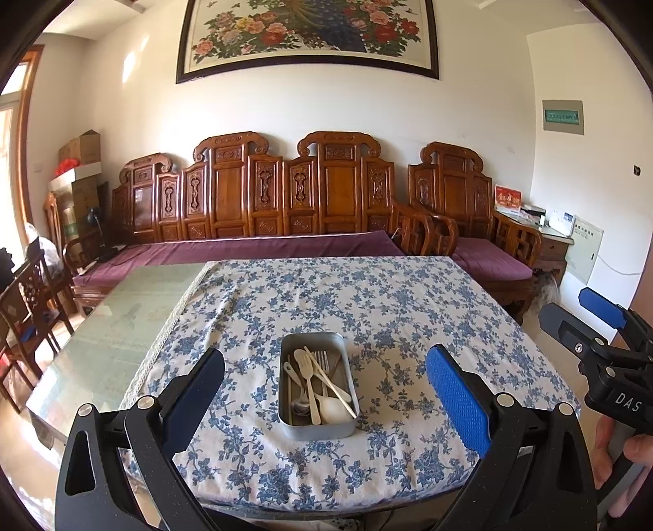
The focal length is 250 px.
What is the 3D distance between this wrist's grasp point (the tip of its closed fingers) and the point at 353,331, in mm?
465

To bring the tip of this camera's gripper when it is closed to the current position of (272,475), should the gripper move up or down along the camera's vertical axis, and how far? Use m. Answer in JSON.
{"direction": "down", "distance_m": 0.254}

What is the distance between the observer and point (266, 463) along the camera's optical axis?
0.295 meters

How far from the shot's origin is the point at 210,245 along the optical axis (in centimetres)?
138.2

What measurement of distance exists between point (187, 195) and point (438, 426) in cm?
176.6

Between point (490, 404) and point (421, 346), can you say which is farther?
point (421, 346)

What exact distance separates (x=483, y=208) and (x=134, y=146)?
2.653 meters

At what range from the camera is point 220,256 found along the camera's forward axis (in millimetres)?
1244

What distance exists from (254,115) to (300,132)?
1.085 ft

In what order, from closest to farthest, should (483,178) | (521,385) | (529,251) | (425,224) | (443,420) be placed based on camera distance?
(443,420), (521,385), (425,224), (529,251), (483,178)

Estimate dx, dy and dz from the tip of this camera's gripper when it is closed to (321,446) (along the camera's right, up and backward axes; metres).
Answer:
(-0.007, -0.227, -0.197)

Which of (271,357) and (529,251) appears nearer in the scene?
(271,357)

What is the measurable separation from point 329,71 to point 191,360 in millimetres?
1705

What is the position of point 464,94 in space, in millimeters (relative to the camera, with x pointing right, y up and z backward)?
(1011, 1338, -1253)

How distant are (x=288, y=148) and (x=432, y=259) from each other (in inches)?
44.06

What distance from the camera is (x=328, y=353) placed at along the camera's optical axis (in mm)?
511

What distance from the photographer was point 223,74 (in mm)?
1150

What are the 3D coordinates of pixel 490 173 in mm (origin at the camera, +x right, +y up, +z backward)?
(1264, 799, -1502)

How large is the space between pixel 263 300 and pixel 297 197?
0.975 metres

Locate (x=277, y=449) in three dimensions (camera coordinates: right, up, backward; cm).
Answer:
(-7.5, -26.4, -31.8)

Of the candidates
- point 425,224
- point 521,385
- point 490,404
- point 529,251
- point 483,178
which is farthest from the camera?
point 483,178

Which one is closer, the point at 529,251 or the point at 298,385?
the point at 298,385

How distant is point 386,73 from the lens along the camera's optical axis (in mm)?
1216

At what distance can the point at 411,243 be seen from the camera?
1.231 meters

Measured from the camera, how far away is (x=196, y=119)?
128.0 centimetres

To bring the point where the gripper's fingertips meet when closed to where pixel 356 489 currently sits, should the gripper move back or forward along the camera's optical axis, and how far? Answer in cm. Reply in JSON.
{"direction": "forward", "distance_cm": 12.9}

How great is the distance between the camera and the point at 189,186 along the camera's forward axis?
4.673 feet
